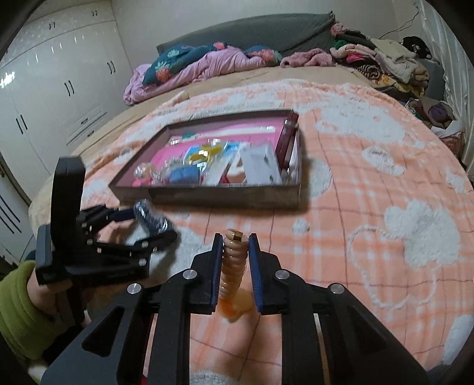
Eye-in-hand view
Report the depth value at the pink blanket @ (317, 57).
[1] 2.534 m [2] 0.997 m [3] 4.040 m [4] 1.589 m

[2]

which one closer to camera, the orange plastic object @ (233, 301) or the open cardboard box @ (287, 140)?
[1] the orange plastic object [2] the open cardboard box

[1]

